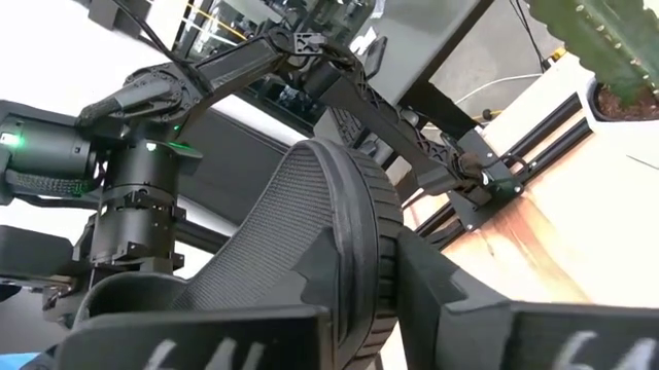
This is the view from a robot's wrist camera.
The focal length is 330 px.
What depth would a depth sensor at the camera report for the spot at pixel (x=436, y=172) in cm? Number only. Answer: 54.5
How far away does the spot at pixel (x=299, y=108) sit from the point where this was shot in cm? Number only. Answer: 381.3
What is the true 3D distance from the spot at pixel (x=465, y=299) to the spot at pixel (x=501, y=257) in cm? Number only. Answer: 57.2
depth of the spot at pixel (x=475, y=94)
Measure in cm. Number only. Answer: 210.6
